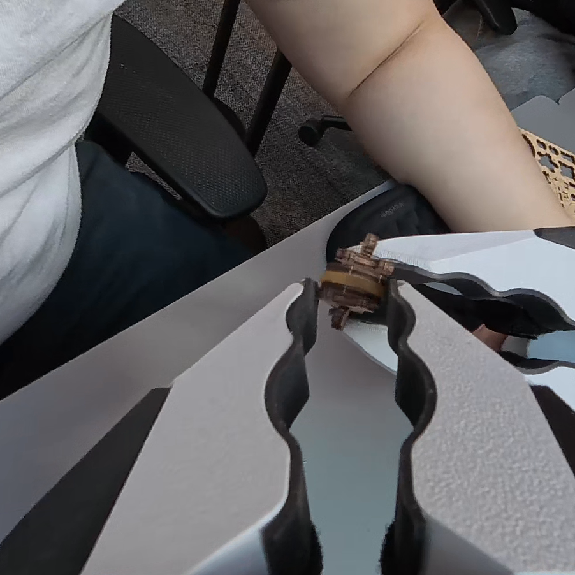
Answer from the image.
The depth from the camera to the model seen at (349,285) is 5.8 inches.
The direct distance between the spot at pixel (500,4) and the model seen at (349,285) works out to 39.5 inches.
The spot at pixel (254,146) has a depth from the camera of 38.4 inches.
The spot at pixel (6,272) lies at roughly 12.0 inches from the camera.
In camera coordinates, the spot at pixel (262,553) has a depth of 2.7 inches.
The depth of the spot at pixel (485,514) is 2.6 inches.
